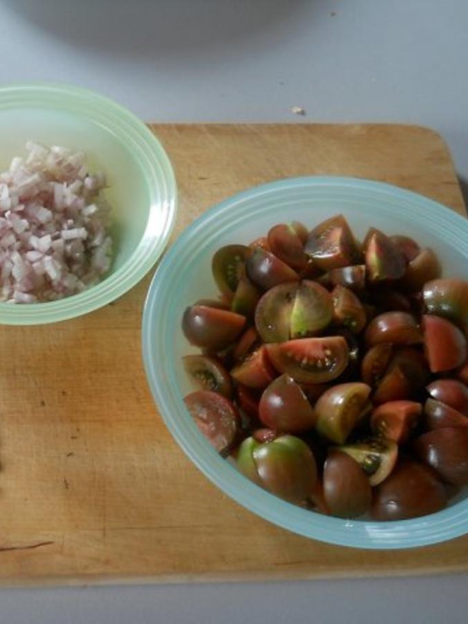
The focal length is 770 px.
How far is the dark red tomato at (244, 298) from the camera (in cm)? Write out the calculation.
Edges: (246, 276), (232, 310)
Actual size ~ 1.9 cm
Size in the image = sqrt((246 - 232)**2 + (310 - 276)**2) = 37 px
Distance from the camera = focal length * actual size / size in the image = 770 * 1.9 / 37 = 39.5 cm
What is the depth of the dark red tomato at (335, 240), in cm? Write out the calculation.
Edges: (328, 218), (350, 265)
Actual size ~ 2.7 cm
Size in the image = sqrt((350 - 328)**2 + (265 - 218)**2) = 52 px
Distance from the camera = focal length * actual size / size in the image = 770 * 2.7 / 52 = 40.0 cm
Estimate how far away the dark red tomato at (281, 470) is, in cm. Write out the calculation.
Edges: (292, 435), (292, 503)
Actual size ~ 3.1 cm
Size in the image = 503 - 435 = 68 px
Distance from the camera = focal length * actual size / size in the image = 770 * 3.1 / 68 = 35.1 cm
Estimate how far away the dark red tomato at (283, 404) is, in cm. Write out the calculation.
Edges: (285, 375), (285, 433)
Actual size ~ 2.7 cm
Size in the image = 433 - 375 = 58 px
Distance from the camera = focal length * actual size / size in the image = 770 * 2.7 / 58 = 35.8 cm
